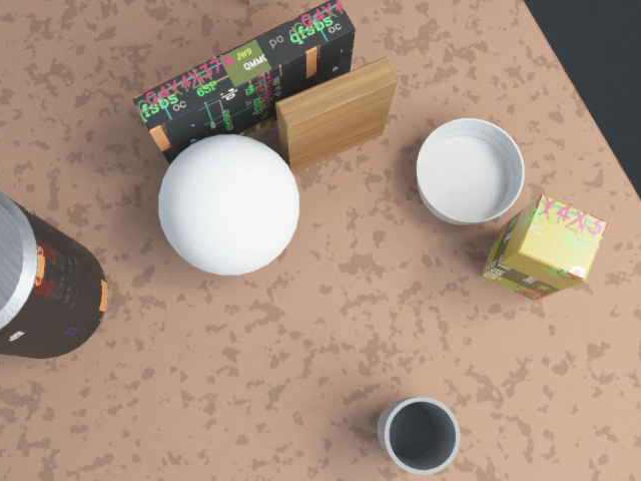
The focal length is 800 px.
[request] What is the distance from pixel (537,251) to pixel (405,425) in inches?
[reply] approx. 5 inches
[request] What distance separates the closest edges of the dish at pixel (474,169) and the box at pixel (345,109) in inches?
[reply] approx. 1 inch
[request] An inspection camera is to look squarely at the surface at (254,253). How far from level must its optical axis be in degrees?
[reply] approx. 27°
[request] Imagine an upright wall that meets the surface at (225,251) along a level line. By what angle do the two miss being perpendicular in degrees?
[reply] approx. 50°
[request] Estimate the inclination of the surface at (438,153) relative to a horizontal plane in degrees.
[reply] approx. 0°
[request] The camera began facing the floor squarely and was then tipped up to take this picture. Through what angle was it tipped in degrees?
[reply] approx. 11°
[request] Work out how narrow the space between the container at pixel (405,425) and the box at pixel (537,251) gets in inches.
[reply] approx. 3 inches
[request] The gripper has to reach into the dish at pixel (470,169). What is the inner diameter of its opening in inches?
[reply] approx. 2 inches
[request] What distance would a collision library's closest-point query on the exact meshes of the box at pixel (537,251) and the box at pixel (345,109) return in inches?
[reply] approx. 3 inches
